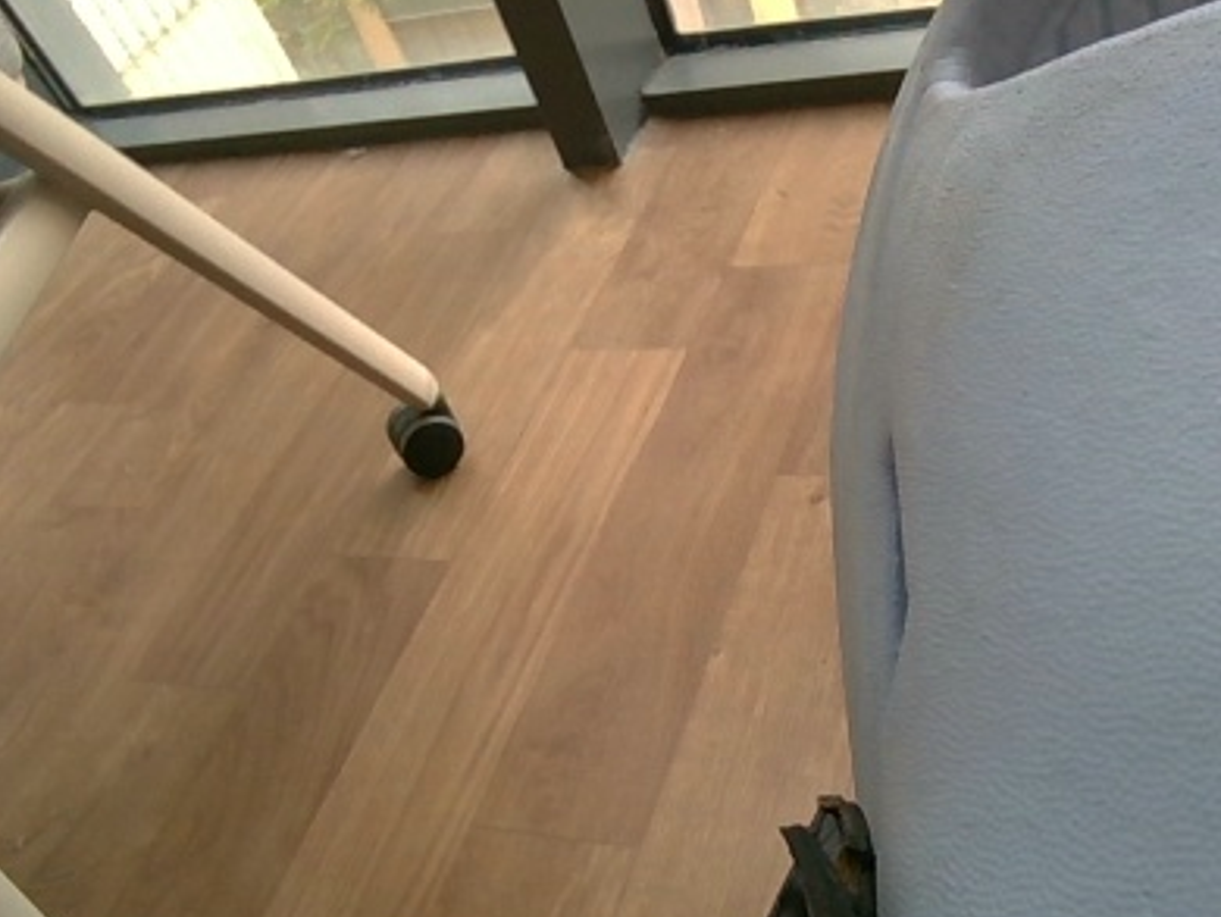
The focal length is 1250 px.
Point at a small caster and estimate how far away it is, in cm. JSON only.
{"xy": [424, 433], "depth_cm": 93.6}
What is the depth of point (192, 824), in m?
0.791
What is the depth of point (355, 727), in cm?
80.7
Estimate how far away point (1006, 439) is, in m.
0.075
